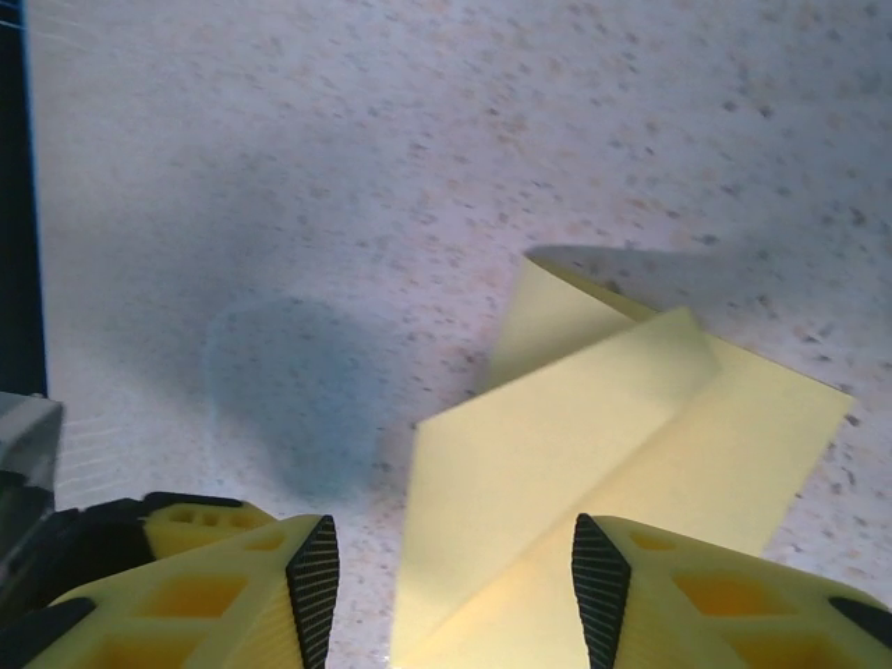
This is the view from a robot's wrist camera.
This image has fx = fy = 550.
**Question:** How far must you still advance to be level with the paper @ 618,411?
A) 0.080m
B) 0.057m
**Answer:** B)

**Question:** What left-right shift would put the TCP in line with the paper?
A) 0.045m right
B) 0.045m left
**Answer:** A)

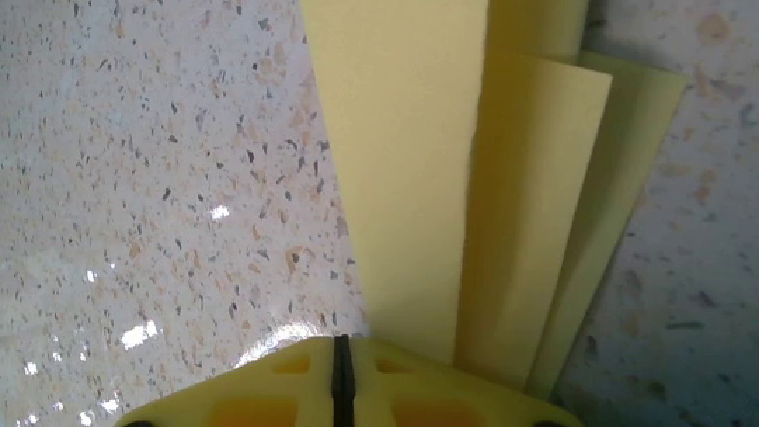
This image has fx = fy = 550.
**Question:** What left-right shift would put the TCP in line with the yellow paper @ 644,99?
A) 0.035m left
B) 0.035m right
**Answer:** B)

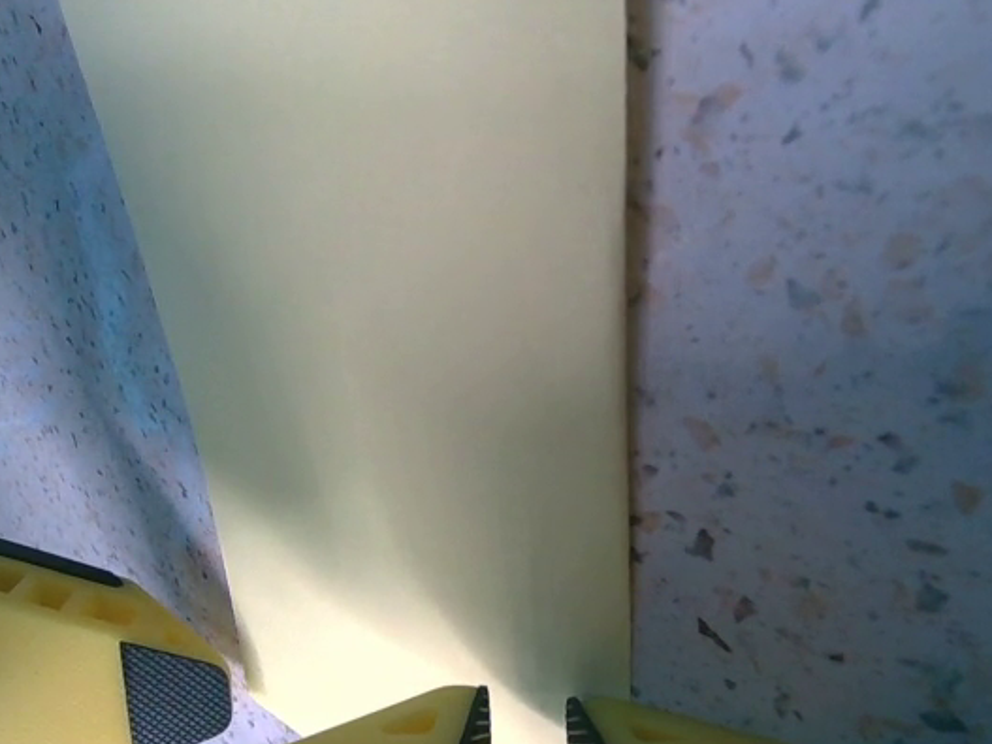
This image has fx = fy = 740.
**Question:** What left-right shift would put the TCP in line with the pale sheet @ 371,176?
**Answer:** 0.019m left.

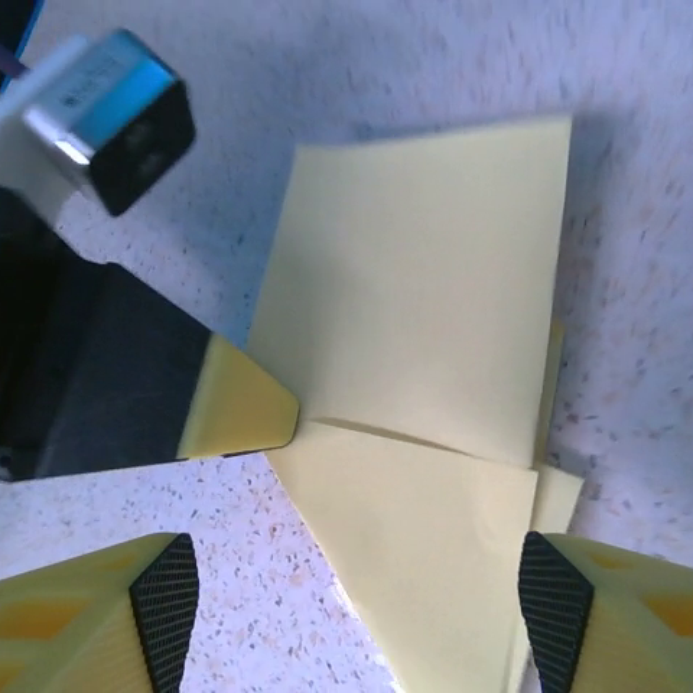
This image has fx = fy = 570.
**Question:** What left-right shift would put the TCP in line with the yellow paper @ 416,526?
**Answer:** 0.019m right.

